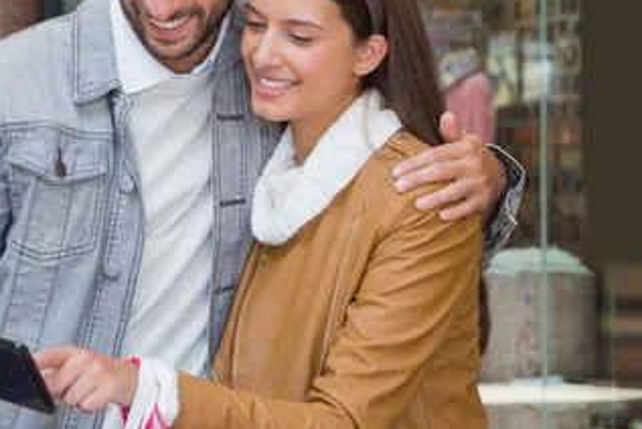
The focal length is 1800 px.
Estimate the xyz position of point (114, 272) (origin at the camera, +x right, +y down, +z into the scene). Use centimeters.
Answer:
(-25, 7, 220)

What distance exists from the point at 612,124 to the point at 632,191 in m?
0.23

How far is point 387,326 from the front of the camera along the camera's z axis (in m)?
2.02

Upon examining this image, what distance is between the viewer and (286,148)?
2264mm

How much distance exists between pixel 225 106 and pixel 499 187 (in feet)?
1.21

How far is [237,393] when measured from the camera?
196 centimetres

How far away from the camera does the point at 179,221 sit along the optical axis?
7.47 feet

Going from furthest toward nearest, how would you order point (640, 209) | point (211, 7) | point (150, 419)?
point (640, 209) → point (211, 7) → point (150, 419)

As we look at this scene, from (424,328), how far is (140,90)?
0.51m

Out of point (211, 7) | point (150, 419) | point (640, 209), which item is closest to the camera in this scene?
point (150, 419)

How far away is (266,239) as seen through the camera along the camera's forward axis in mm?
2133

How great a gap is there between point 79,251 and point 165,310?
136 millimetres

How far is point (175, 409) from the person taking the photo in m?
1.89

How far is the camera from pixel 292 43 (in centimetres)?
213

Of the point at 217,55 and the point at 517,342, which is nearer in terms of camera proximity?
the point at 217,55

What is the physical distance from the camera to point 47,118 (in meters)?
2.23

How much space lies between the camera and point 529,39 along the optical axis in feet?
20.5

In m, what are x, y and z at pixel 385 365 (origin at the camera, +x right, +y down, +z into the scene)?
(0.07, 0.17, 2.01)

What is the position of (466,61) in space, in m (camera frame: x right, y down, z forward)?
(0.53, -0.56, 6.57)

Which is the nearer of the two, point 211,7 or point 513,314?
point 211,7

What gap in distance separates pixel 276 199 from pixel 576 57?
3995 millimetres

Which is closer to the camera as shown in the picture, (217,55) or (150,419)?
(150,419)

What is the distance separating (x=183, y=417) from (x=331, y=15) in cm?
52
